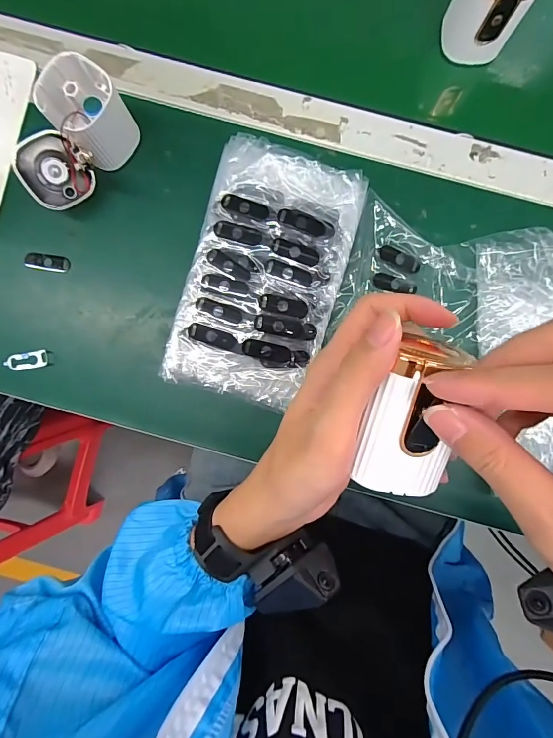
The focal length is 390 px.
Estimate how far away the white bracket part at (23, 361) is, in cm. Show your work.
Edge pixels: (3, 365), (48, 357)
Real span ~ 4.2 cm
Span in the image = sqrt((48 - 3)**2 + (365 - 357)**2) = 46 px
Distance from the camera = focal length * real span / span in the image = 390 * 4.2 / 46 = 35.6 cm
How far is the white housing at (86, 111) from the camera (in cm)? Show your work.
Edge pixels: (45, 65), (133, 152)
Real span ~ 10.4 cm
Span in the image = sqrt((133 - 45)**2 + (152 - 65)**2) = 124 px
Distance from the camera = focal length * real span / span in the image = 390 * 10.4 / 124 = 32.7 cm
